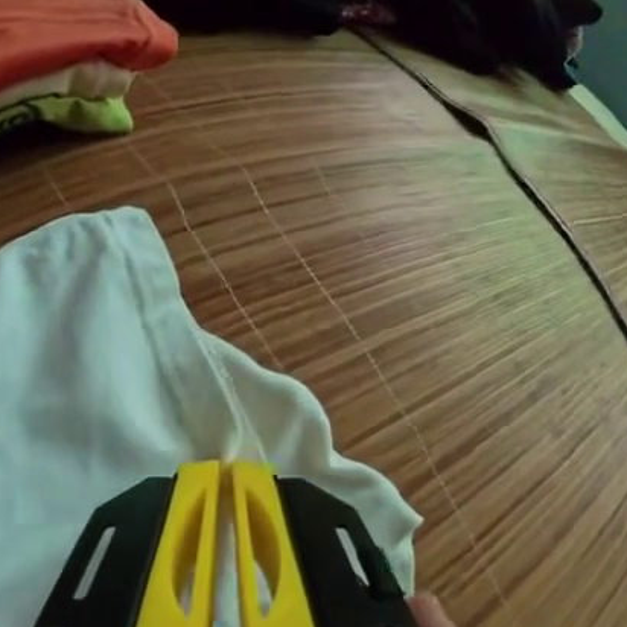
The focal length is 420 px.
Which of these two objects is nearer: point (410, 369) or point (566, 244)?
point (410, 369)

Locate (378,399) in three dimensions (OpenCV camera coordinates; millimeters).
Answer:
(37, 46, 237)

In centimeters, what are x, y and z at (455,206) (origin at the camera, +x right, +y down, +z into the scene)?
(12.1, -9.7, 37.0)

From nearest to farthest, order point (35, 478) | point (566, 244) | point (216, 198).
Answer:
point (35, 478) → point (216, 198) → point (566, 244)

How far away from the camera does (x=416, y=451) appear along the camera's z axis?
22.8 centimetres

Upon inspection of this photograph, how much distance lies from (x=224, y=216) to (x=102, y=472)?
180mm

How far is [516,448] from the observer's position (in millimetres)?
256

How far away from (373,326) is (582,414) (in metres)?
0.187

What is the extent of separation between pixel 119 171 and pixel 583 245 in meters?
0.441

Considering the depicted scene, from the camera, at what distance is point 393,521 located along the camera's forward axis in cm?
19.2

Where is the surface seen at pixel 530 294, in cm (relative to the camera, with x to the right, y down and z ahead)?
(17.8, -2.7, 34.5)

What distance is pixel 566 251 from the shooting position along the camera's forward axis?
412mm

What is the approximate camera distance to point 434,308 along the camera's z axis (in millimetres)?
292

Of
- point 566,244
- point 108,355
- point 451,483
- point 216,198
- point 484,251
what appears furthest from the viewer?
point 566,244

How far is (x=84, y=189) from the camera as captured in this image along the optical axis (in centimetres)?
25.7

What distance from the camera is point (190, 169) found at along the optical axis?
0.961 ft

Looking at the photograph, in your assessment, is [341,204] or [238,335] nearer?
[238,335]

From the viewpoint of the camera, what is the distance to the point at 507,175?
44.4cm

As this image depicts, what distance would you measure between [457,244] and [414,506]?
21.2cm

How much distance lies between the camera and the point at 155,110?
1.071 ft

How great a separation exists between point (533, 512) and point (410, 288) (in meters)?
0.165

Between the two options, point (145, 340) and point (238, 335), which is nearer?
point (145, 340)

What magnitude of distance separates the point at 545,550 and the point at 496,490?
5.6cm
